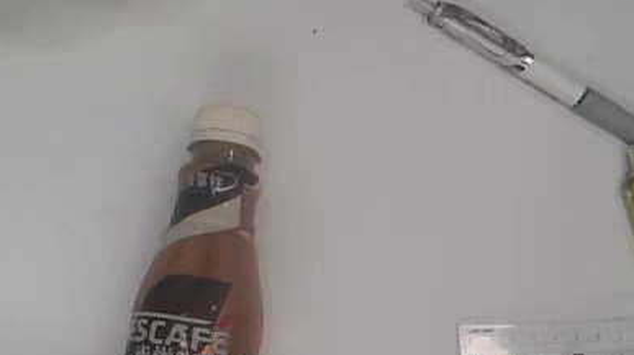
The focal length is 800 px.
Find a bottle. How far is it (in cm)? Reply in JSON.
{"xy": [195, 329], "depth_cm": 31.8}
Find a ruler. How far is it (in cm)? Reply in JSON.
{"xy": [585, 347], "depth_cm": 38.6}
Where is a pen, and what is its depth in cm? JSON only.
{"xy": [451, 18], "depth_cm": 39.0}
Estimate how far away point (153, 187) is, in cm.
37.9
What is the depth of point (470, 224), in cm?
39.0
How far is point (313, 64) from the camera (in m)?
0.391
